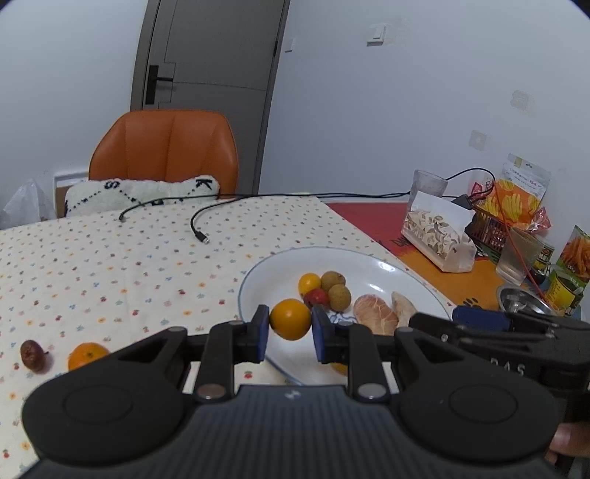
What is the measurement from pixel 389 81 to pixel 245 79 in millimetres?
983

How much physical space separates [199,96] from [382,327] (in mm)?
1628

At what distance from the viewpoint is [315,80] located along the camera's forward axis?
4.063 feet

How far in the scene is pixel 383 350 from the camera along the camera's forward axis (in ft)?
0.311

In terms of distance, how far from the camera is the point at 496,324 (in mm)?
163

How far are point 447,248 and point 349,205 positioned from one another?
26.9cm

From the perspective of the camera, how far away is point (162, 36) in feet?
3.504

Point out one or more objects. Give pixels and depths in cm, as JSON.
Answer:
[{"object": "small orange", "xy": [290, 319], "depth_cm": 14.3}]

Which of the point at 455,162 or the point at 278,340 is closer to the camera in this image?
the point at 278,340

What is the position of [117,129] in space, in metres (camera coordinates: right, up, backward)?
(-0.541, 0.360, -0.668)

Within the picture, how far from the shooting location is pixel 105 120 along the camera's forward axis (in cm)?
115.9

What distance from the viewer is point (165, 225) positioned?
0.390 metres

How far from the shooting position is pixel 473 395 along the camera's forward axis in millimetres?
49

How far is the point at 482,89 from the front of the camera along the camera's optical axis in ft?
1.924

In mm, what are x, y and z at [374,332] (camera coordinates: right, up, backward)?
(78, -82, -243)

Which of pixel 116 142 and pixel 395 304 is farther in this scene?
pixel 116 142

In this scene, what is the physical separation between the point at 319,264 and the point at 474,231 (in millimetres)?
537

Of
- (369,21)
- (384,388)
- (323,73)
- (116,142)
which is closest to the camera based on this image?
(384,388)
